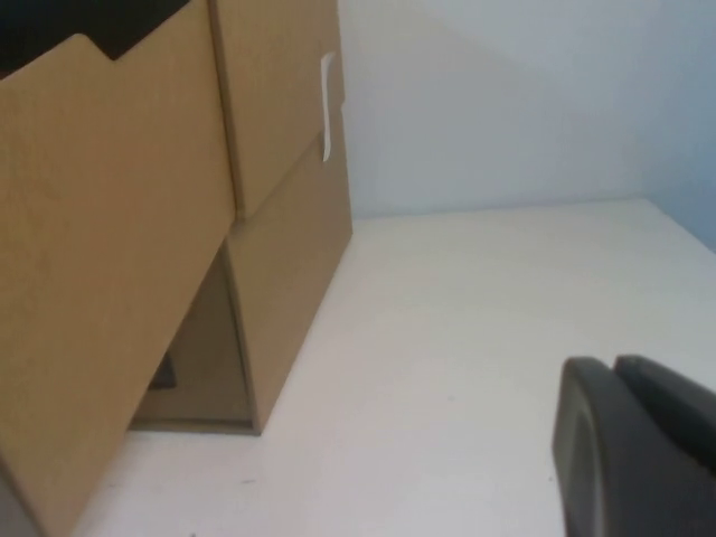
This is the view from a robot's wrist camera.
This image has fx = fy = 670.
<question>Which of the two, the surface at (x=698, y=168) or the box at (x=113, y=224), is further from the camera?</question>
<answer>The surface at (x=698, y=168), by depth.</answer>
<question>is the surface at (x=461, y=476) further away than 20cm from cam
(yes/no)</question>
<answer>yes</answer>
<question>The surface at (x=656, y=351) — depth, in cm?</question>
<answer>Its depth is about 46.4cm.</answer>
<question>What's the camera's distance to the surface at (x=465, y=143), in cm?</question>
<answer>Its depth is about 72.0cm.</answer>
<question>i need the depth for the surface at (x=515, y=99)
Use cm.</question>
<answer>Looks like 69.8cm.</answer>
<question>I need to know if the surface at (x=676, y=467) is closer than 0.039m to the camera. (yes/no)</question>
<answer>no</answer>
